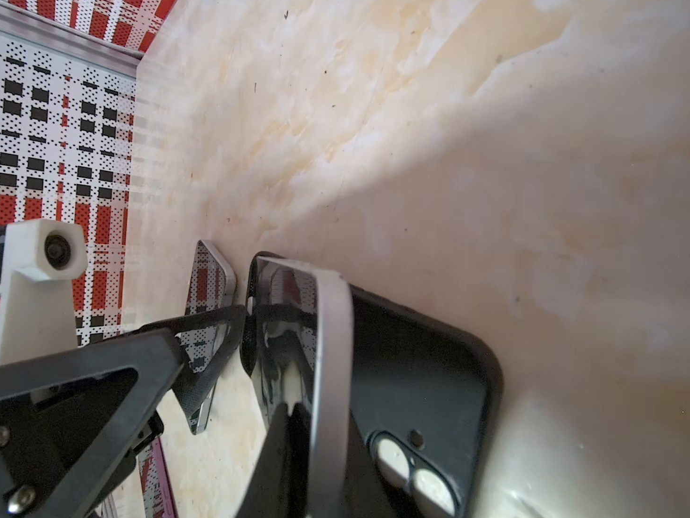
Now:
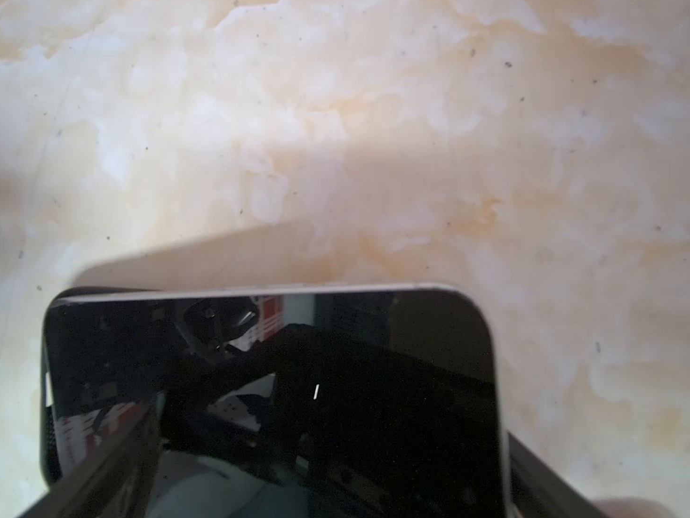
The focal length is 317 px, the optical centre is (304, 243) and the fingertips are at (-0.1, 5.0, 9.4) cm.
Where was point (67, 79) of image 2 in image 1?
[341, 176]
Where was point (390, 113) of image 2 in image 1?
out of view
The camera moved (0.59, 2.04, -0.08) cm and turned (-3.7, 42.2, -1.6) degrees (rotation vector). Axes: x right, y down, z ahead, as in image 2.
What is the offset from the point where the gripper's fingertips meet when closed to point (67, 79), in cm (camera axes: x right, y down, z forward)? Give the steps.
In image 1: (341, 176)
Lens distortion: small
Without the rotation = (341, 176) rotated by (3.7, -42.2, 1.6) degrees = (79, 133)
Disparity in y = 133 - 79 = 54 px
Pixels from centre = 133 - 243 = -110 px
Depth = (focal length * move down - pixels from centre * move ahead) / disparity = (317 * 2.04 - (-110) * (-0.08)) / 54 = (646.68 - 8.8) / 54 = 637.88 / 54 = 11.8 cm
Right of the camera: about -8.9 cm
Down from the camera: about -5.7 cm
Offset = (right, down, depth) - fingertips = (-8.9, -5.7, 11.8) - (-0.1, 5.0, 9.4) = (-8.8, -10.7, 2.4) cm
Between the fingers? no
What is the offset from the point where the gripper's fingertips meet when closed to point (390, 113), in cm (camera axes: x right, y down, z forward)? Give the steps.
In image 1: out of view, so can't triangulate
Estimated depth: about 11.1 cm
Right of the camera: about 3.0 cm
Down from the camera: about -4.3 cm
Offset = (right, down, depth) - fingertips = (3.0, -4.3, 11.1) - (-0.1, 5.0, 9.4) = (3.1, -9.3, 1.7) cm
Between the fingers? no
